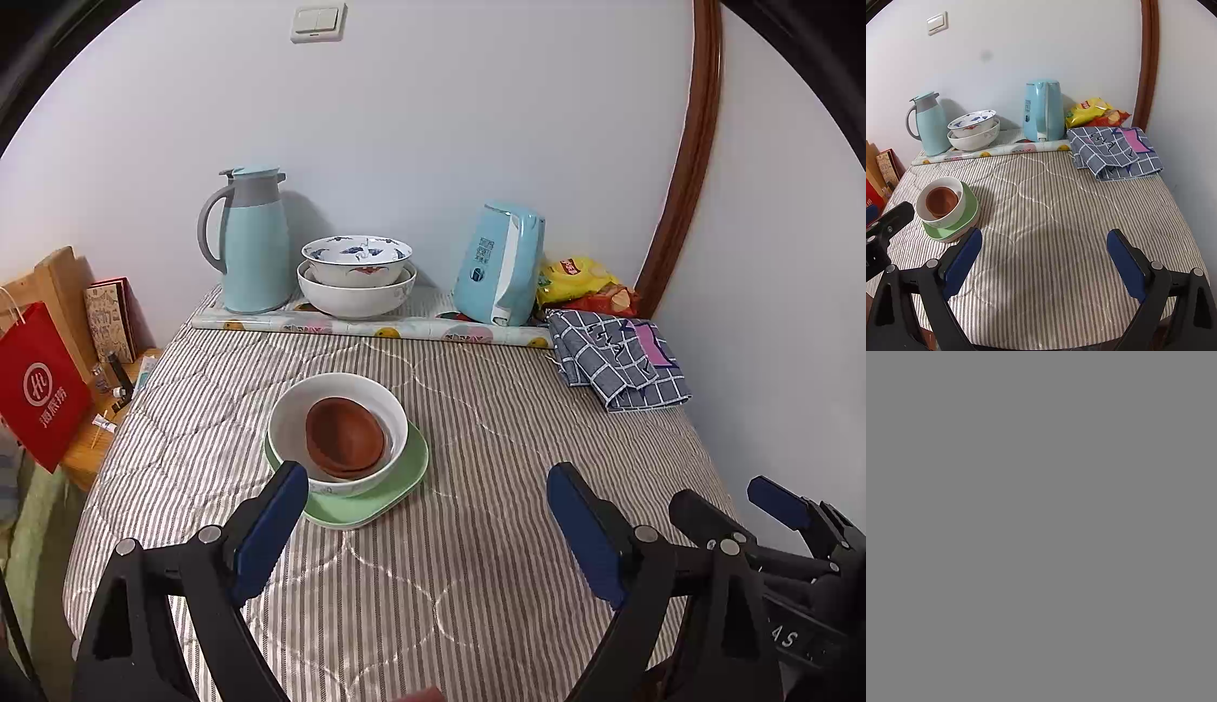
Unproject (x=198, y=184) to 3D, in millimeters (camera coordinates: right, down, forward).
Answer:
(-443, -369, 448)

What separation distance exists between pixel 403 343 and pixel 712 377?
25.20 inches

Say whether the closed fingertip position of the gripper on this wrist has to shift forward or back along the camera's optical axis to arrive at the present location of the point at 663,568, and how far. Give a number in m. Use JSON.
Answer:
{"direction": "back", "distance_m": 0.074}

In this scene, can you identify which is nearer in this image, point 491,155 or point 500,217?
point 500,217

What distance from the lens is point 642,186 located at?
54.0cm

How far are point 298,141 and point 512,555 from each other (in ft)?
2.24

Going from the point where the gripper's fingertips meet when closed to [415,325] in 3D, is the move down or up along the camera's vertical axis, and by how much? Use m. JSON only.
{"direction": "up", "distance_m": 0.110}

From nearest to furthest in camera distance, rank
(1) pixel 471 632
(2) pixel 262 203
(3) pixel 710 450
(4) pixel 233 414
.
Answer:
(1) pixel 471 632, (4) pixel 233 414, (2) pixel 262 203, (3) pixel 710 450

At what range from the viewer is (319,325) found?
47.4cm

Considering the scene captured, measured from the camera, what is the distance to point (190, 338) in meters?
0.43

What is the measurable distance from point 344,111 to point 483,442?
0.57m

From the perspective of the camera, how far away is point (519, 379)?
0.48 metres

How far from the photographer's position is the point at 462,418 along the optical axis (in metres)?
0.40

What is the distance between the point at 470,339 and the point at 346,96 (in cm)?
48.0

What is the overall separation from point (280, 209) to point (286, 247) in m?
0.07

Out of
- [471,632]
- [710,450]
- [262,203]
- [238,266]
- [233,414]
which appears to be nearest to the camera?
[471,632]

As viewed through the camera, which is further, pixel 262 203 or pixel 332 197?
pixel 332 197

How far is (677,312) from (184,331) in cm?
101.5

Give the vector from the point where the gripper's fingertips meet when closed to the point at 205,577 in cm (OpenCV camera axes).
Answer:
(-5.2, 1.3, -7.6)

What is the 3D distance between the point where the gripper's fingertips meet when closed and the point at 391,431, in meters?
0.17

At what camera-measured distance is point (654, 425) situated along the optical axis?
1.462 ft

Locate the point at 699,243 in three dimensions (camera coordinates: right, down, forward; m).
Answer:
(0.610, -0.297, 0.517)

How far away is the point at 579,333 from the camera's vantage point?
1.568 feet

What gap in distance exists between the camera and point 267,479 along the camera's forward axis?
297 mm

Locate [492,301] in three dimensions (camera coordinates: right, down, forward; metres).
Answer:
(0.106, -0.121, 0.526)

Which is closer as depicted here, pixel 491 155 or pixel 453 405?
pixel 453 405

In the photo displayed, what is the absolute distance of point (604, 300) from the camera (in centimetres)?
55.4
